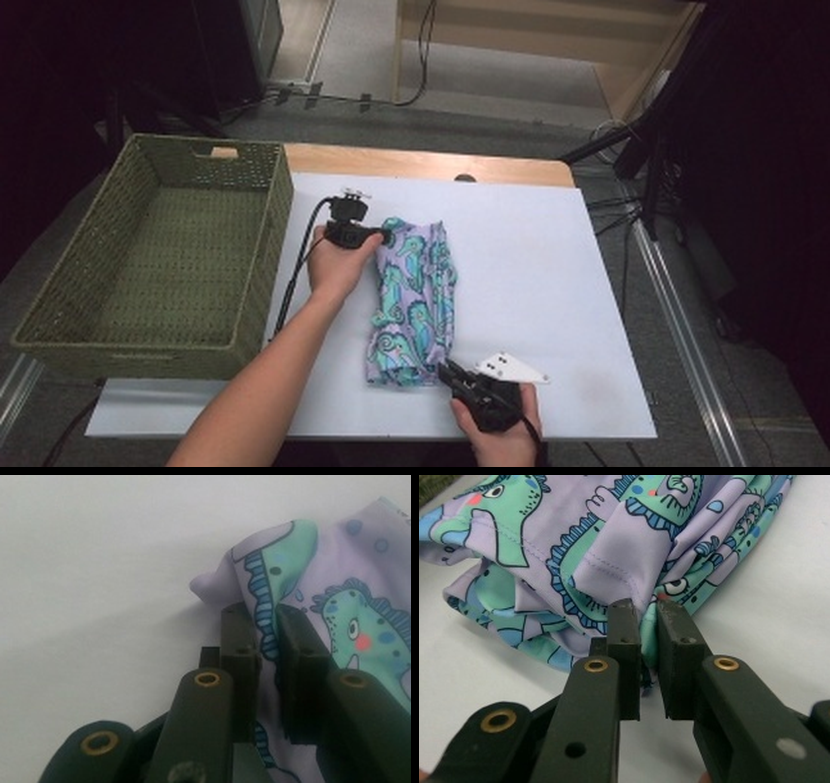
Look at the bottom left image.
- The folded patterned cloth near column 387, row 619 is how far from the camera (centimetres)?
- Roughly 14.2 centimetres.
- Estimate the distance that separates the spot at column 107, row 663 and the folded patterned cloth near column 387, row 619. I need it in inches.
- The distance is about 4.8 inches.
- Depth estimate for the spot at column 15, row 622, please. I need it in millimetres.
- Its depth is about 112 millimetres.
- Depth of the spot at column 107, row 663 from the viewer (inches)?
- 4.5 inches.
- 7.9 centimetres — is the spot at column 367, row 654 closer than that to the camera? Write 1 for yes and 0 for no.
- 0
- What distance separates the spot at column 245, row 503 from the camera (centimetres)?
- It's 16.8 centimetres away.
